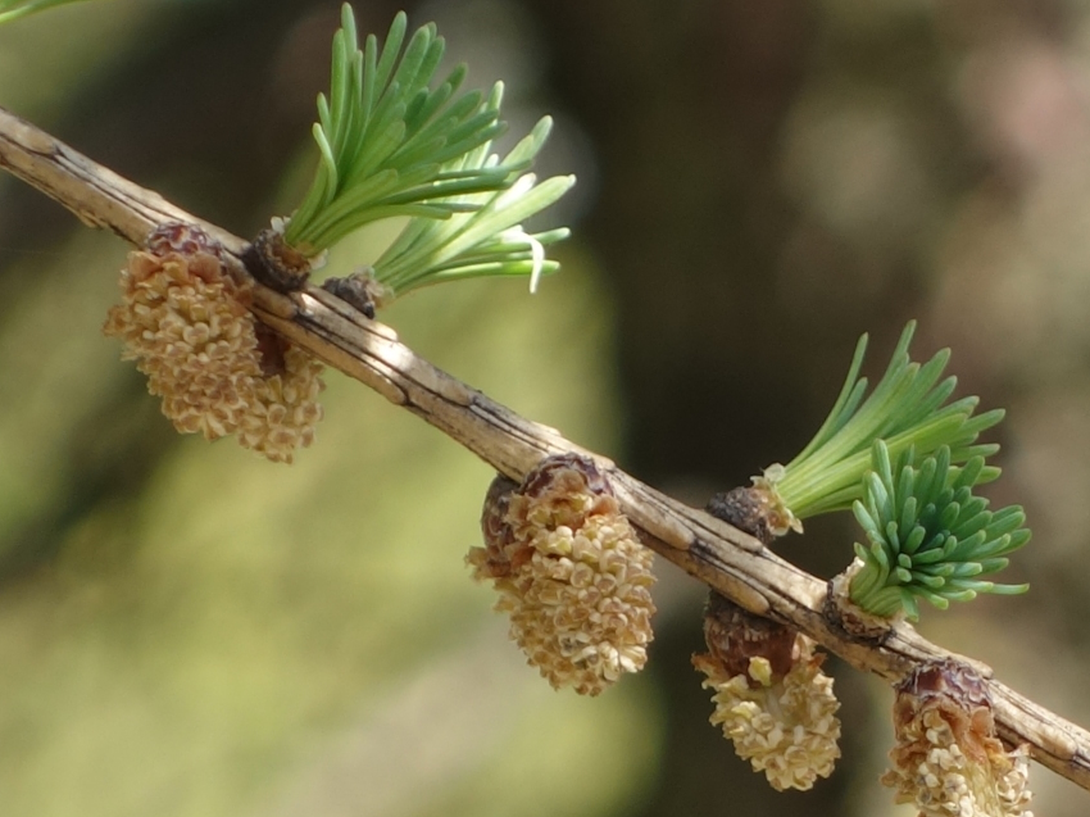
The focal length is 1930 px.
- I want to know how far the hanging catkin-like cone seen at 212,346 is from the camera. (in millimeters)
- 91 millimeters
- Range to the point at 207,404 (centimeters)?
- 9.1 centimeters
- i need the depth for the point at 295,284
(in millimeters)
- 94 millimeters
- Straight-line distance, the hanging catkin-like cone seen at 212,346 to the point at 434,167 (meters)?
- 0.014 meters
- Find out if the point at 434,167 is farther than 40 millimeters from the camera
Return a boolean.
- True
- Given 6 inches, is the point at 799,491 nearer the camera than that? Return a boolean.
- True
